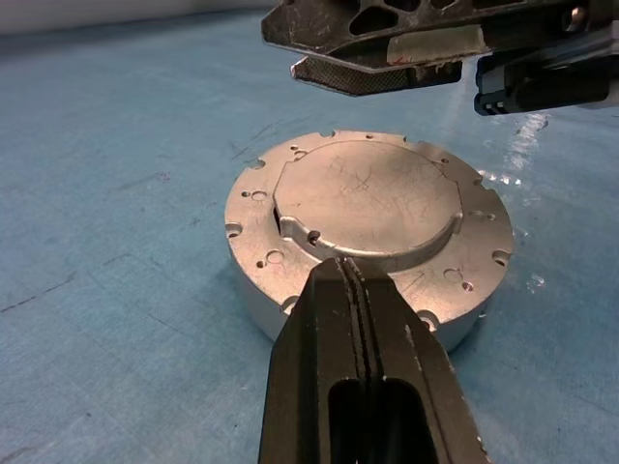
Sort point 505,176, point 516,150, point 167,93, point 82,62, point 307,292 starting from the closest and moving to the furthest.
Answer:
point 307,292, point 505,176, point 516,150, point 167,93, point 82,62

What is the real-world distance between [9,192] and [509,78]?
8.97 inches

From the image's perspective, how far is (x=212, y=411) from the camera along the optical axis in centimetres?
11.0

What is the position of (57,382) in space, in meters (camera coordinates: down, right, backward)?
(0.045, -0.076, -0.113)

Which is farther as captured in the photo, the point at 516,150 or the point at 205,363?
the point at 516,150

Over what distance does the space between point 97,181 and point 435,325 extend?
18.6cm

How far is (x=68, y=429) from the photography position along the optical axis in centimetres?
10.3

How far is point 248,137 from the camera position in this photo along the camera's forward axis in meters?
0.253

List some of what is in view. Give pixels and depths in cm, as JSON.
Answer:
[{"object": "lid", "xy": [368, 198], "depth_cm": 12.8}]

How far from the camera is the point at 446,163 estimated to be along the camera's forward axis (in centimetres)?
14.9

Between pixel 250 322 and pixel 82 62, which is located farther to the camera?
pixel 82 62

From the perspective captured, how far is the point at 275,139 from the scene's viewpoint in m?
0.253

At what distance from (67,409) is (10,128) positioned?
221mm

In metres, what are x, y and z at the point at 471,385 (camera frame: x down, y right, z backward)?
(0.048, 0.051, -0.121)

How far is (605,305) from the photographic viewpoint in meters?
0.149

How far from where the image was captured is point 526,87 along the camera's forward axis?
0.118 m

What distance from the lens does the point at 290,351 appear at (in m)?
0.067

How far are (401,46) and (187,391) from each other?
0.111m
